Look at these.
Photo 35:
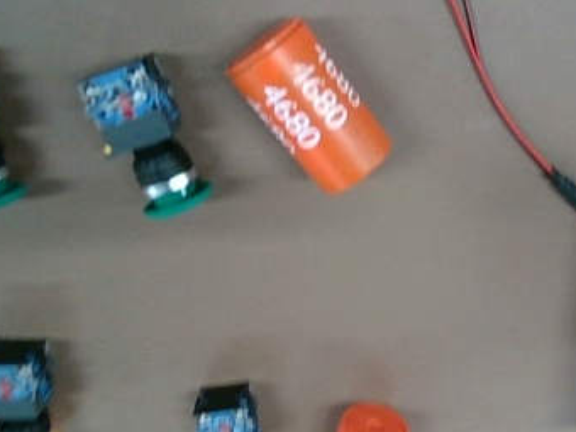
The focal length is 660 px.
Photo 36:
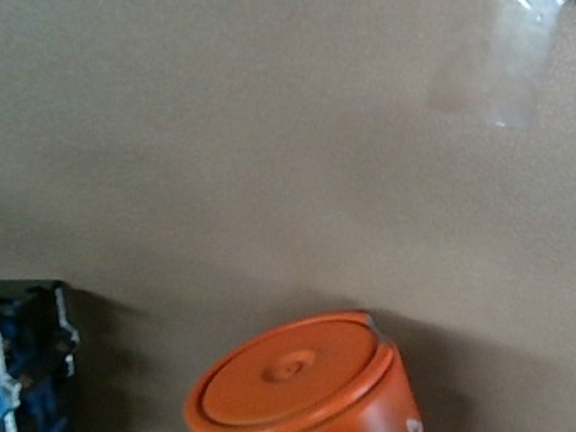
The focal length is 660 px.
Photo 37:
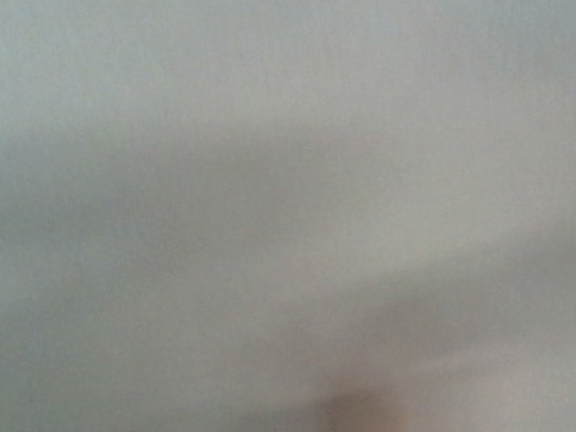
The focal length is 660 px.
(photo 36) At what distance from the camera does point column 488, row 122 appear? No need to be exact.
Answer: Judging by eye, point column 488, row 122 is 5 inches from the camera.
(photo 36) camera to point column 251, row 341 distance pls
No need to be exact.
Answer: Relative to the camera, point column 251, row 341 sits at a depth of 6 inches.
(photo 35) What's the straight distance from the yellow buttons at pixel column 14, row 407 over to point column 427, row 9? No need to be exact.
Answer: Measured in 3D, the distance from the yellow buttons at pixel column 14, row 407 to point column 427, row 9 is 13 inches.
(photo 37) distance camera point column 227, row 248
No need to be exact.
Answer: Judging by eye, point column 227, row 248 is 8 inches from the camera.
